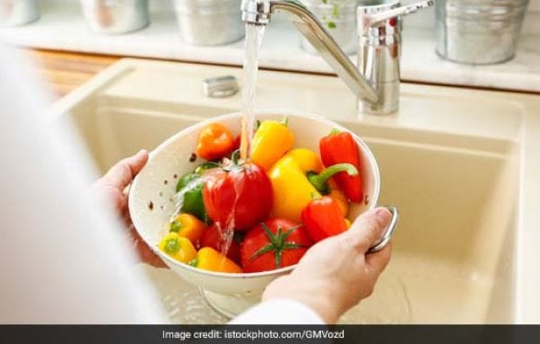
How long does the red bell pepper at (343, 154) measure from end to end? 7.9 centimeters.
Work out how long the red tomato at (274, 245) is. Somewhere around 6.8 centimeters.
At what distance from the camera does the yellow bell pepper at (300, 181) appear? 107.5 centimeters or so.
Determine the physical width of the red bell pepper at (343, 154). Looks like 3.7 centimeters.
